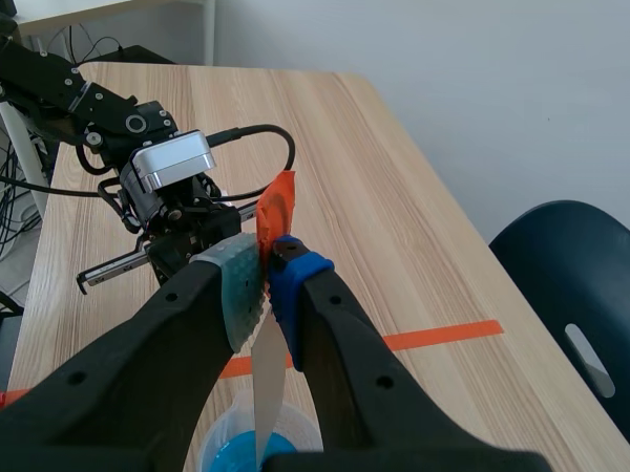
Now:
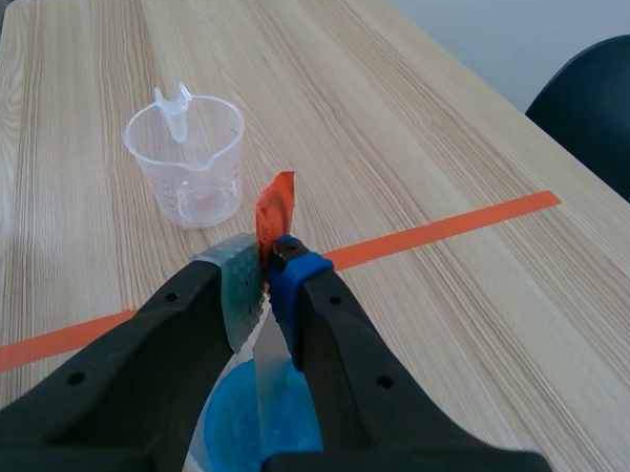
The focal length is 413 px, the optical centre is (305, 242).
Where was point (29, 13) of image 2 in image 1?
[96, 77]
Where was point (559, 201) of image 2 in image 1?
[502, 331]
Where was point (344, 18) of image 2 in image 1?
[359, 130]
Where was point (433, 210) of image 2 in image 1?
[403, 322]
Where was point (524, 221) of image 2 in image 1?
[472, 344]
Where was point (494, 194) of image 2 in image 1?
[453, 316]
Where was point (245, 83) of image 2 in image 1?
[269, 179]
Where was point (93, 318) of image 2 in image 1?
hidden
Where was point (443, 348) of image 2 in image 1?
hidden
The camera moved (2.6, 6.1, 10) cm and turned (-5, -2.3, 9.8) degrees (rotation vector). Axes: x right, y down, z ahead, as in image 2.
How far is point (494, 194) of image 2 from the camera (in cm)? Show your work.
Same point in image 1: (453, 316)
Lens distortion: small
Without the rotation = (453, 316) rotated by (5, 2.3, -9.8) degrees = (478, 253)
Shift in y = 253 - 194 = 59 px
Pixels from centre = 253 - 242 = 11 px
Depth = (focal length × move down - pixels from centre × move ahead) / shift = (413 × 6.1 - 11 × 10) / 59 = (2519.3 - 110) / 59 = 2409.3 / 59 = 40.8 cm
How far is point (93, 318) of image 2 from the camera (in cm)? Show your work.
Same point in image 1: hidden, so can't triangulate
Estimated depth ≈ 31.5 cm
